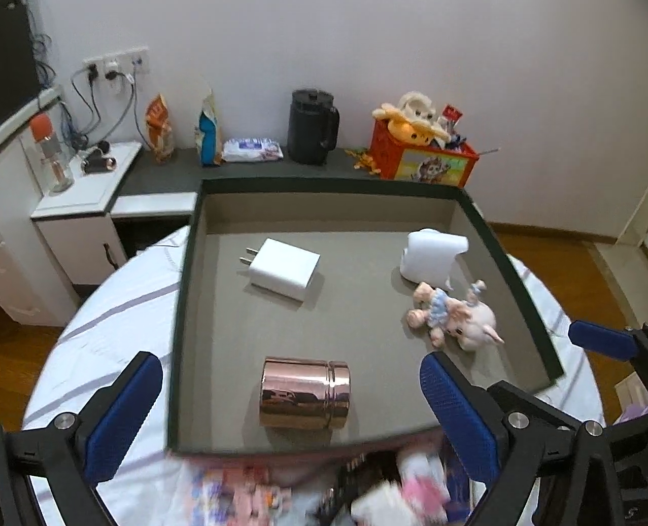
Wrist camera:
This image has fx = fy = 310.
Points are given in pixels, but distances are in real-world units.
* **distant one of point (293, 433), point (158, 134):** Point (158, 134).
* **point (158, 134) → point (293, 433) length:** 974 mm.
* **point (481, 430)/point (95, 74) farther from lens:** Point (95, 74).
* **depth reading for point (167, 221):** 807 mm.
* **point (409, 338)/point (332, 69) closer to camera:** Point (409, 338).
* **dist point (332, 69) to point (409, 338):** 955 mm.
